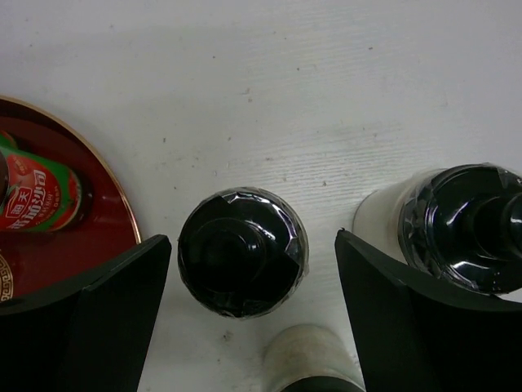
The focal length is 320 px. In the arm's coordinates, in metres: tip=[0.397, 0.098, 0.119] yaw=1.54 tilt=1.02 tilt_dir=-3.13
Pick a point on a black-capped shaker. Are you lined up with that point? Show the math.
Black-capped shaker: at (242, 251)
Spot straight below the gripper: (251, 240)
Offset right in the picture ≈ 0.002 m
Offset up in the picture ≈ -0.005 m
Picture right, in the arm's axes = (cos(yaw), sin(yaw)) = (cos(1.54), sin(1.54)) = (0.031, 1.000)
Picture up, in the arm's axes = (-sin(yaw), cos(yaw)) = (-1.000, 0.031)
Move = offset right × picture right + offset up × picture up = 0.002 × (0.031, 1.000) + (-0.005) × (-1.000, 0.031) = (0.005, 0.002) m
Goal = tip + move = (0.397, 0.098) + (0.005, 0.002) = (0.402, 0.100) m
Length of the move = √(0.005² + 0.002²) = 0.005 m
Lined up (within 0.02 m)? 0.005 < 0.02, so yes
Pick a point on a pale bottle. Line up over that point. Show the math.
Pale bottle: at (314, 359)
Spot straight below the gripper: (251, 240)
Offset right in the picture ≈ 0.031 m
Offset up in the picture ≈ -0.065 m
Picture right, in the arm's axes = (cos(yaw), sin(yaw)) = (cos(1.54), sin(1.54)) = (0.031, 1.000)
Picture up, in the arm's axes = (-sin(yaw), cos(yaw)) = (-1.000, 0.031)
Move = offset right × picture right + offset up × picture up = 0.031 × (0.031, 1.000) + (-0.065) × (-1.000, 0.031) = (0.066, 0.029) m
Goal = tip + move = (0.397, 0.098) + (0.066, 0.029) = (0.463, 0.127) m
Length of the move = √(0.066² + 0.029²) = 0.072 m
Already lined up (within 0.02 m)? 0.072 ≥ 0.02, so no
